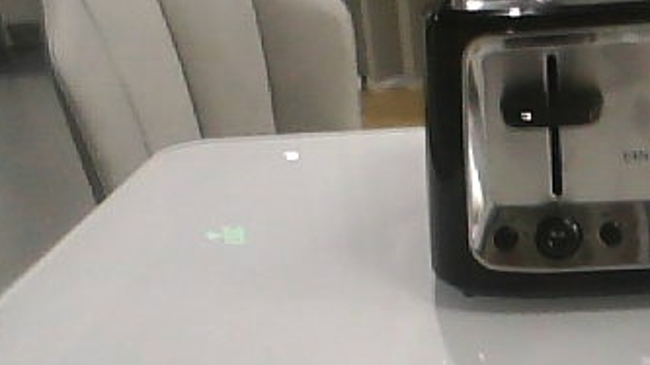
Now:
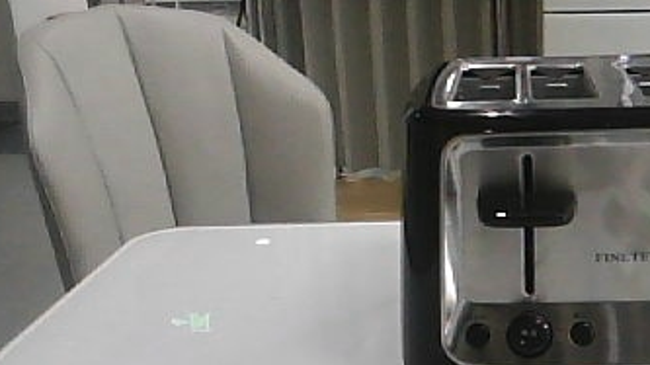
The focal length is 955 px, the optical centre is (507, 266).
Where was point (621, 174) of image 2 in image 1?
[649, 70]
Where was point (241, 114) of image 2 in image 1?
[261, 25]
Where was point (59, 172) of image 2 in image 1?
[84, 91]
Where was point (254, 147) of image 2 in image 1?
[276, 59]
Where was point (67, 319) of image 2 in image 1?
[100, 235]
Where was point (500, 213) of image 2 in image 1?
[525, 115]
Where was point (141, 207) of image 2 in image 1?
[167, 124]
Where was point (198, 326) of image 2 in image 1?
[229, 239]
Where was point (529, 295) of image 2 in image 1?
[557, 197]
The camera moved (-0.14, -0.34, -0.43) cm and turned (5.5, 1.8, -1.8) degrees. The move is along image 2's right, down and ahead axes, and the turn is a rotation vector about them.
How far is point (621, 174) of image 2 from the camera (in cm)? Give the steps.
In image 1: (649, 70)
Lens distortion: small
Corrected for the turn = (649, 70) rotated by (-5.5, -1.8, 1.8) degrees = (621, 169)
Parallax in y = 169 − 174 = -5 px, too small to triangulate
Depth ≈ 51.8 cm
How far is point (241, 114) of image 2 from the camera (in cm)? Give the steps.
In image 1: (261, 25)
Lens distortion: small
Corrected for the turn = (261, 25) rotated by (-5.5, -1.8, 1.8) degrees = (240, 111)
Parallax in y = 111 − 114 = -3 px, too small to triangulate
Depth ≈ 159.3 cm
